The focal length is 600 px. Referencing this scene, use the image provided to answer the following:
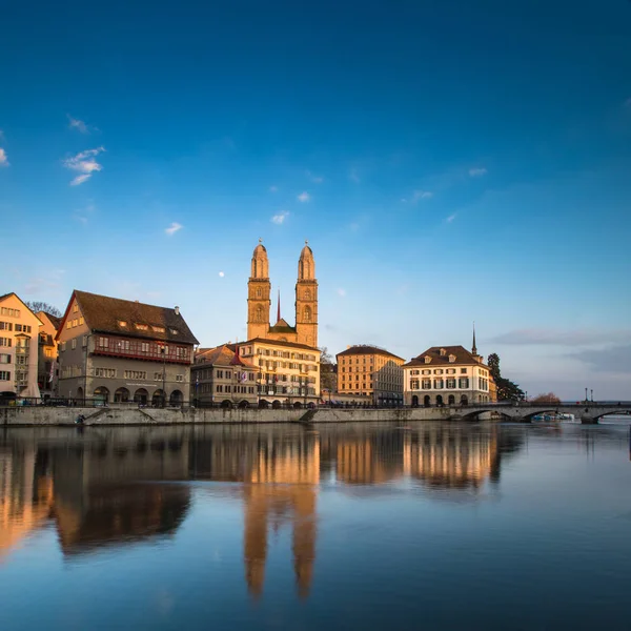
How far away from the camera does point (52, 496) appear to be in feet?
58.0

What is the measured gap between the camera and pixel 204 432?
54250 millimetres

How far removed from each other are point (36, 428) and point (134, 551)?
45843 millimetres

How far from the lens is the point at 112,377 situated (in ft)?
237

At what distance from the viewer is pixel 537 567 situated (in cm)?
1146

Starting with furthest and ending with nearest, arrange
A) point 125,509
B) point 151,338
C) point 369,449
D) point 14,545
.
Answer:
point 151,338 > point 369,449 > point 125,509 > point 14,545

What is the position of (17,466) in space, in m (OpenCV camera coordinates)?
(-12.31, 6.23, 24.86)

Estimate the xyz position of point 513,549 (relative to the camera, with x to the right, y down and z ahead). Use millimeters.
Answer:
(4181, 4935, 12695)

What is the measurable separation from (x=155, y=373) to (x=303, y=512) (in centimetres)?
6455

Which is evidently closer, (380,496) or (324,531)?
(324,531)

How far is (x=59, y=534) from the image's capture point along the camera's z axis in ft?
43.3

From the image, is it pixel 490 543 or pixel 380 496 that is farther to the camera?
pixel 380 496

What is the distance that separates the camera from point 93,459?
92.9 ft

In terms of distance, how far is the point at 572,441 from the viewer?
49.9m

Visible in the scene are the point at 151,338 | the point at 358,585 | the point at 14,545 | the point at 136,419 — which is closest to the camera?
the point at 358,585

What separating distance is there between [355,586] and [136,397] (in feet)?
230

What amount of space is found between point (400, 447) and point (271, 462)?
13.4 meters

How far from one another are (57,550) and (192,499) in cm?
608

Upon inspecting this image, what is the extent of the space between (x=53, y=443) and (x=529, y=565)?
3307 centimetres

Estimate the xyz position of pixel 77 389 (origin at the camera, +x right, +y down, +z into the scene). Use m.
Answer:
(-28.15, 8.76, 71.12)

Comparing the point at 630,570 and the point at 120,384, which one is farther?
the point at 120,384

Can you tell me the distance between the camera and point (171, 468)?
25406 millimetres

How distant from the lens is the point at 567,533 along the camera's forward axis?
14320mm
